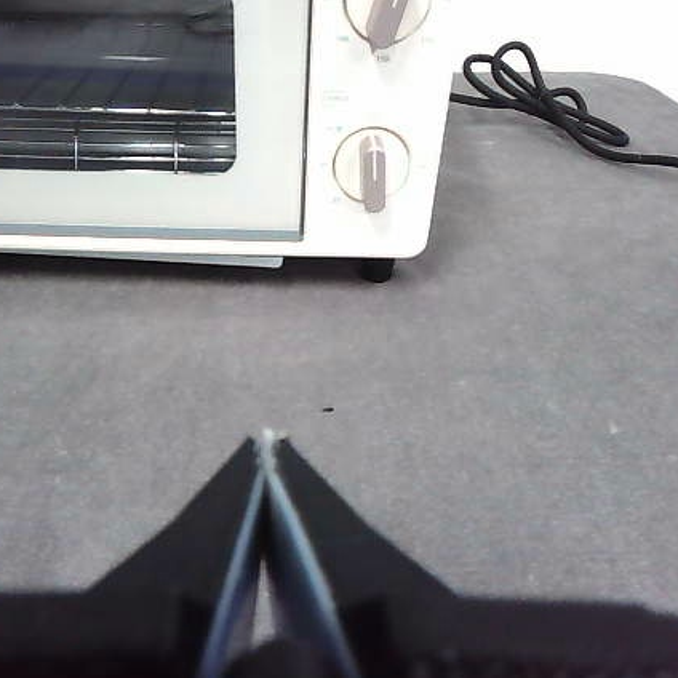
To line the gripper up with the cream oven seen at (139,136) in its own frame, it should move 62 millimeters left and 27 millimeters up.
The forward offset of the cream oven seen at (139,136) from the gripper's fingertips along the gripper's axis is 236 millimeters.
